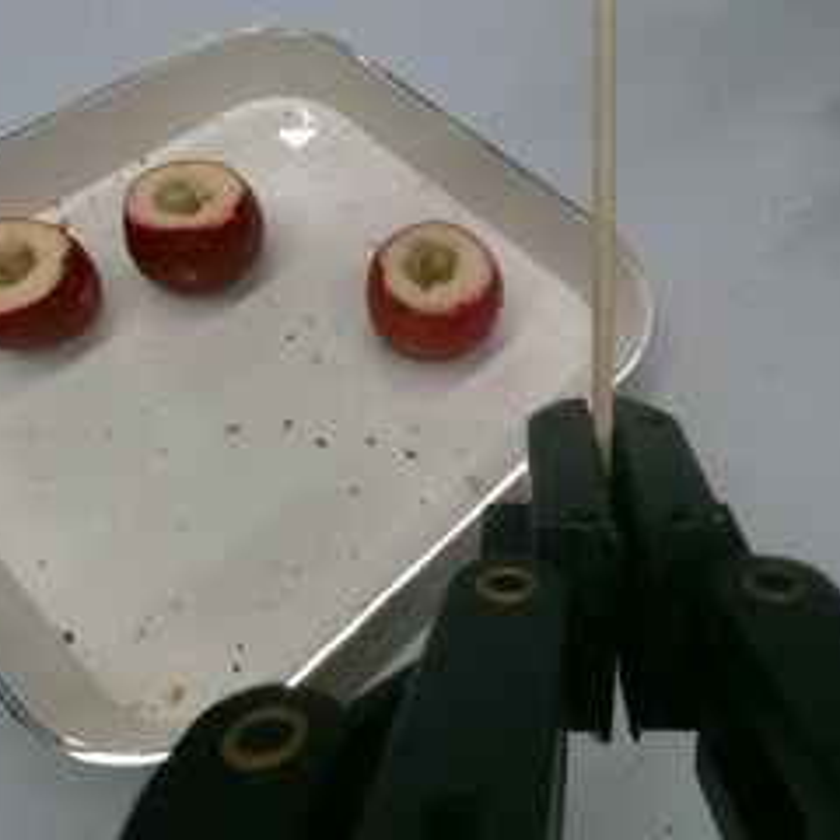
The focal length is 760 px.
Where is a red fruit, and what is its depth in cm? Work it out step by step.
Pixel: (15, 274)
Edge pixels: (19, 218), (19, 348)
Apparent size = 348 - 218 = 130 px
Physical size ≈ 2.9 cm
Depth = focal length * physical size / apparent size = 760 * 2.9 / 130 = 17.0 cm
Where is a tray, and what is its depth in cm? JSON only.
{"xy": [176, 498], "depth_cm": 15.8}
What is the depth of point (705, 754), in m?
0.07
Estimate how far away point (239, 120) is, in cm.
21.5
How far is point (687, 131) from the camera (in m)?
0.23
